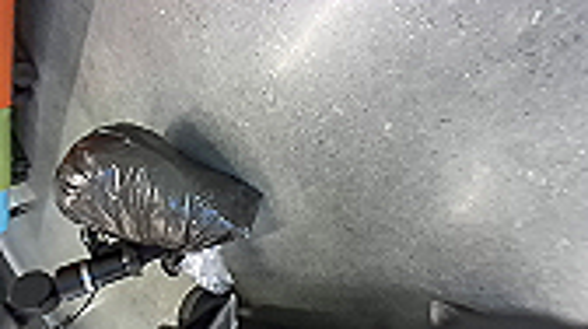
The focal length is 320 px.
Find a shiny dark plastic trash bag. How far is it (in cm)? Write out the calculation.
Position in the image: (148, 197)
Edges: (64, 160), (250, 222)
Apparent span = sqrt((250 - 64)^2 + (222 - 160)^2) = 196 px
Actual span: about 31.0 cm
Distance = focal length * actual span / apparent span = 320 * 31.0 / 196 = 50.6 cm
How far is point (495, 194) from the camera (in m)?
0.36
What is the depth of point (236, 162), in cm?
59.0
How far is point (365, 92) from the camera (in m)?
0.40
